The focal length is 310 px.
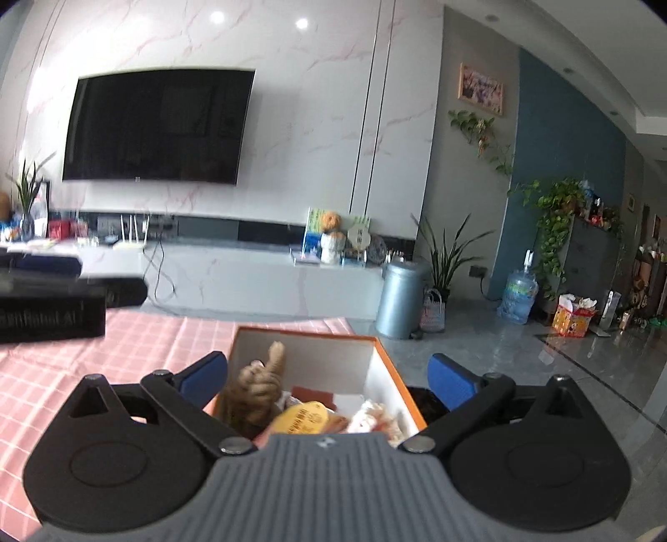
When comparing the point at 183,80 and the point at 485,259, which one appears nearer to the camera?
the point at 183,80

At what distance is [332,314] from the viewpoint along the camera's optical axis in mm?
1788

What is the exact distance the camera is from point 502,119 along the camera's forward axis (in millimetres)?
1876

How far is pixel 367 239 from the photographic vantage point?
1.883 meters

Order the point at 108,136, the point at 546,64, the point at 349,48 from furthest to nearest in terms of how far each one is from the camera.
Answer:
the point at 546,64 → the point at 349,48 → the point at 108,136

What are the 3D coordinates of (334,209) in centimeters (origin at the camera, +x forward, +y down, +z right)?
(186.4, -44.2, 3.1)

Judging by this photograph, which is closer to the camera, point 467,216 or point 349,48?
point 349,48

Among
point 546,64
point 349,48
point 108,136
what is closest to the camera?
point 108,136

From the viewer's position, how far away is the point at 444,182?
6.415 ft

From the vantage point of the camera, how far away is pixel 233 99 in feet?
4.771

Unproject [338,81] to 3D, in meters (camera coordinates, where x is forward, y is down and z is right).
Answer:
(1.618, -1.217, 0.054)

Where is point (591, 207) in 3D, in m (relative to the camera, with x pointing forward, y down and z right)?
(2.096, -0.705, 2.465)

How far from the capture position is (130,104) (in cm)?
132.3

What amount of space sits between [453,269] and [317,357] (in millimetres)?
1690

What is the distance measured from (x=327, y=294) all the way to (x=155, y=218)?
1138 millimetres

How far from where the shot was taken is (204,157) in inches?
60.24

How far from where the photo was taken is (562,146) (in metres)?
2.014

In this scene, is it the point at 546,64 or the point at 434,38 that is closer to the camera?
the point at 434,38

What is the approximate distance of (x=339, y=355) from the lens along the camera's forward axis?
0.461 metres

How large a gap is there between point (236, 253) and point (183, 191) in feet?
1.697

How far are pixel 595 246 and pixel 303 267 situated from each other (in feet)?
8.426

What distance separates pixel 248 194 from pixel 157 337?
134.6cm

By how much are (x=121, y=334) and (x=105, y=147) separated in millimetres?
1523
